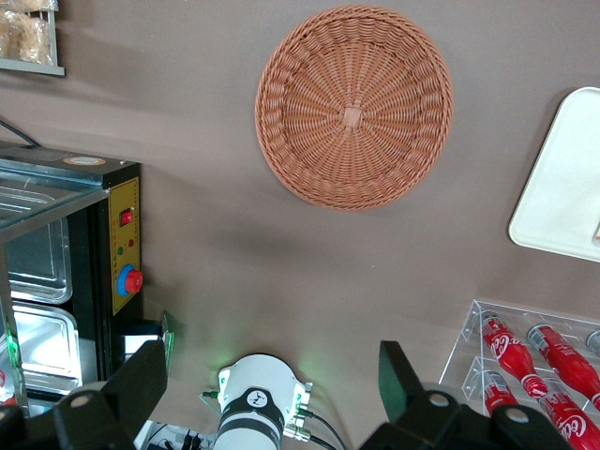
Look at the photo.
At what distance from the camera does the red button at [126, 217] appear? No need to be exact.
=> approximately 617 mm
Distance between the basket at [355, 106] and the red button at [126, 217] please
No need to be exact.
=> approximately 424 mm
How far away does the spot at pixel [537, 307] sit from the point where this was shot? No need to be exact.
=> approximately 686 mm
